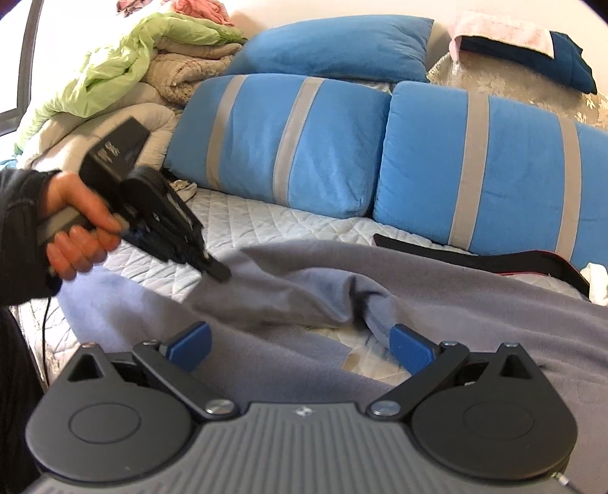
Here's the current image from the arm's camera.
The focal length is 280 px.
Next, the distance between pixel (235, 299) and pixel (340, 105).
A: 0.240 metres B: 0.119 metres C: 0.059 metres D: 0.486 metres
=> D: 0.486 metres
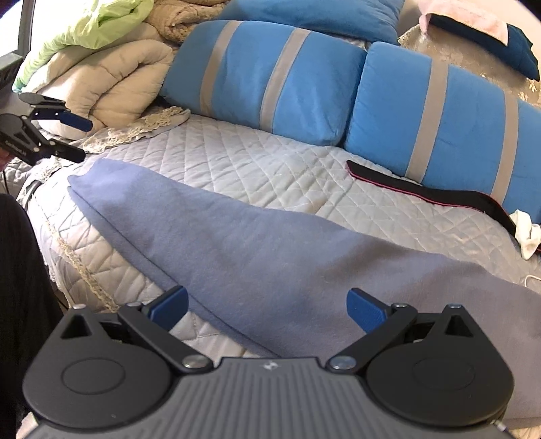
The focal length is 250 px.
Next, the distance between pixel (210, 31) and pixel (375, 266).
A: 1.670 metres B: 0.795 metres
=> B: 0.795 metres
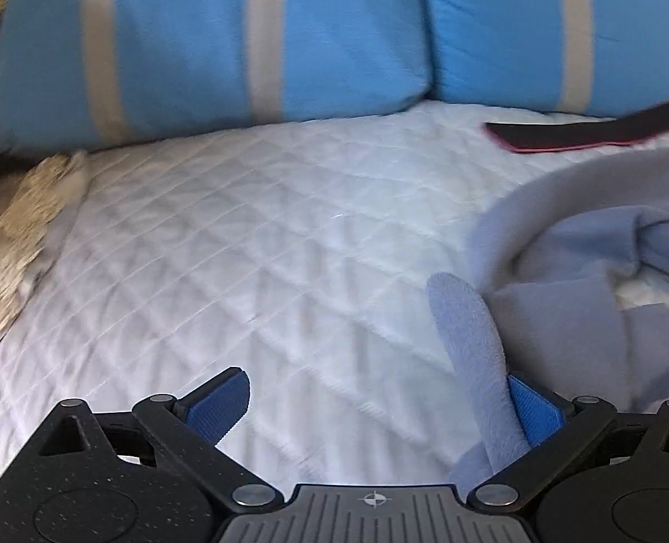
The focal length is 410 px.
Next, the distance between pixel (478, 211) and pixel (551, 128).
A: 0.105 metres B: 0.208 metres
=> B: 0.208 metres
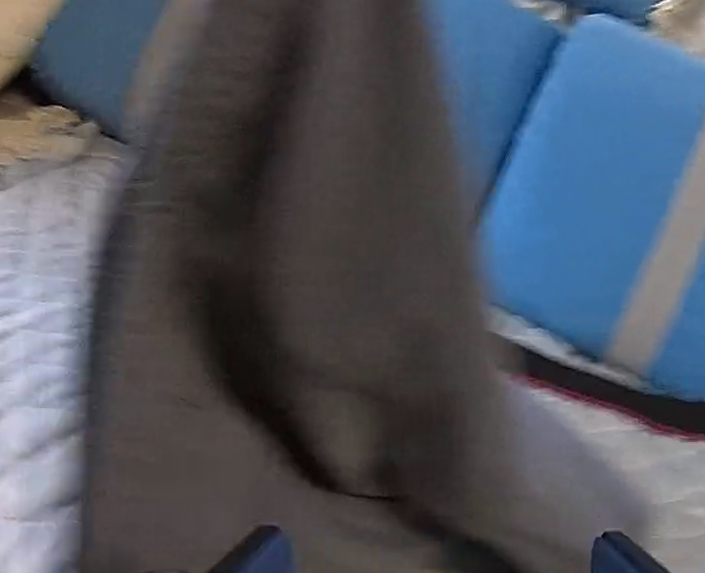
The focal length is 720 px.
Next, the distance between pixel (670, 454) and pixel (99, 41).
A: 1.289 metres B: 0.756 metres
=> B: 0.756 metres
